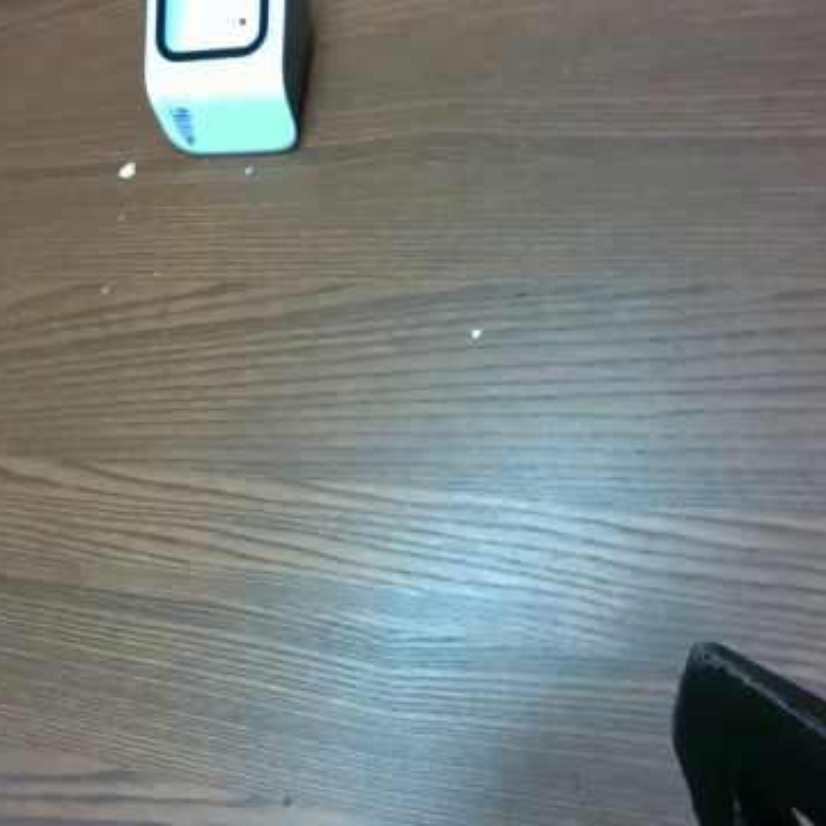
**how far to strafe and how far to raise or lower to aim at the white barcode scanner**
5.1 cm to the left / 8.4 cm up.

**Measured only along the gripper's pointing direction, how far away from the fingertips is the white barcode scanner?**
About 41.1 cm.

